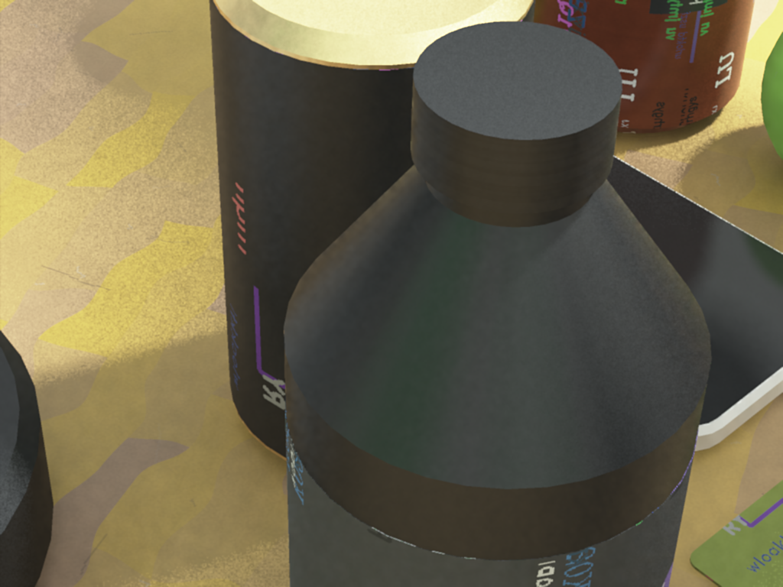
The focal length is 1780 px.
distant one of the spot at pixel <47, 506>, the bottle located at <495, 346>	The spot at pixel <47, 506>.
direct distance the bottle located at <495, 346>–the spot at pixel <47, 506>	6.5 inches.
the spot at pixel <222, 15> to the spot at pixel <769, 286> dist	7.0 inches.
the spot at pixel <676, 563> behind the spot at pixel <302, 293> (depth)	4.3 inches.
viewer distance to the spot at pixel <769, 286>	18.0 inches.
